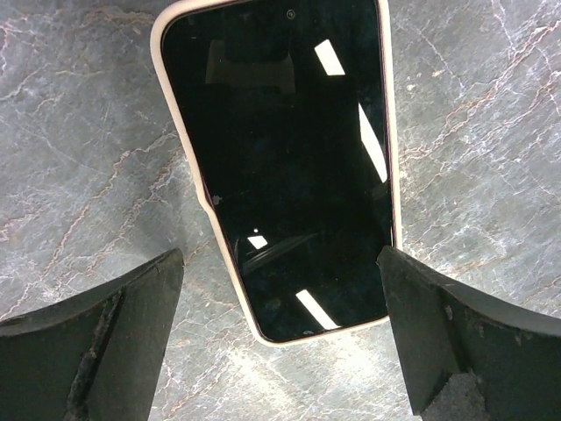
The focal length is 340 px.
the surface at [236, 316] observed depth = 0.175 m
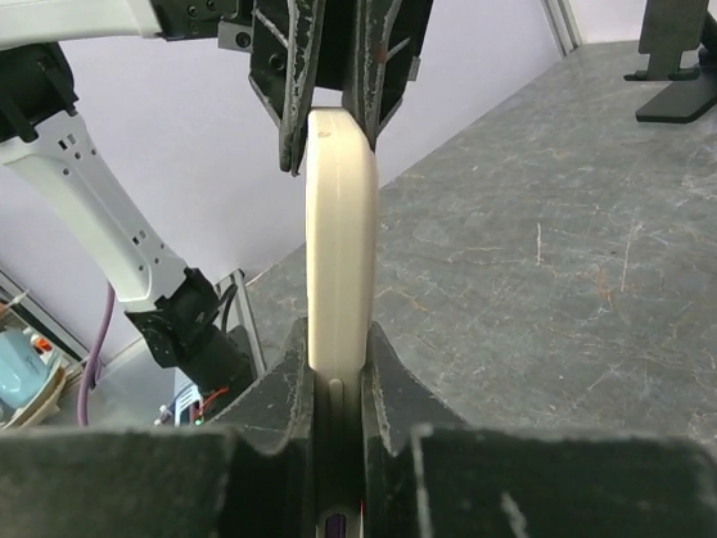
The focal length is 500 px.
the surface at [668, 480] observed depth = 0.033 m
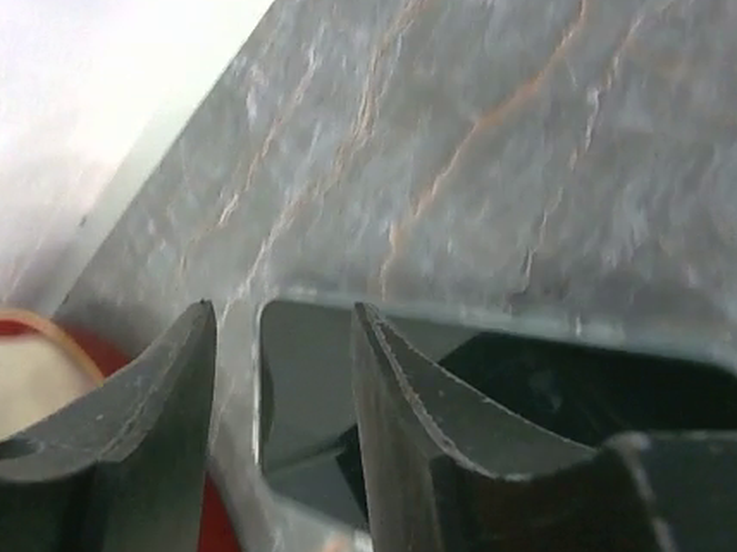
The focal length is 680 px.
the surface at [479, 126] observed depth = 0.184 m
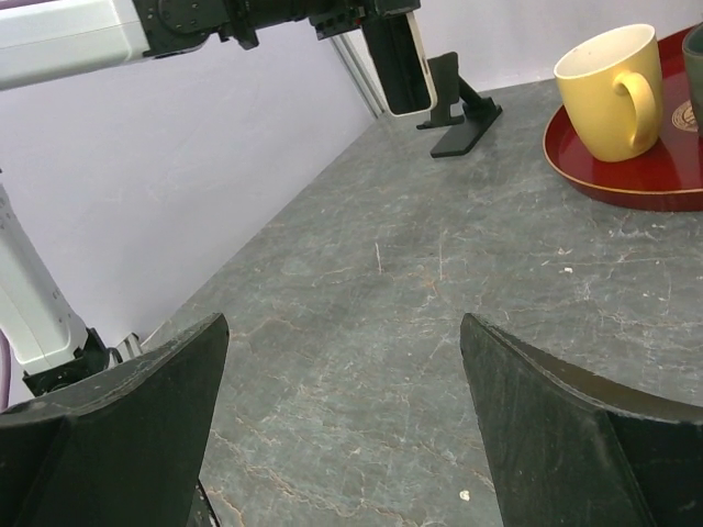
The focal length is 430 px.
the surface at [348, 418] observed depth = 0.379 m
